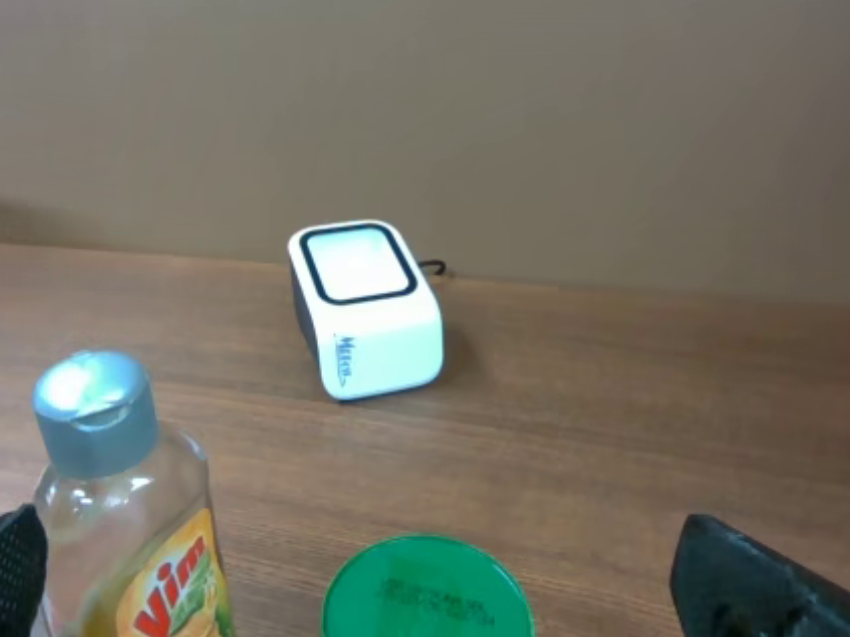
How far ahead along the tool axis is the green-lidded jar from the TCP (mm)?
74mm from the fingertips.
For the green-lidded jar, give the up-or-down offset from the gripper's boresight in the wrist image. In mm, please.
99mm down relative to the gripper axis.
To line the hand up with the bottle @ (135, 587), how far left or right, and how far up or down (mm)?
Adjust 66mm to the left and 83mm down.
Left or right: which way must the jaws travel to line up with the green-lidded jar?
My answer: right.
How much distance separates the camera from the bottle @ (135, 587) (mm)?
Depth: 191mm.
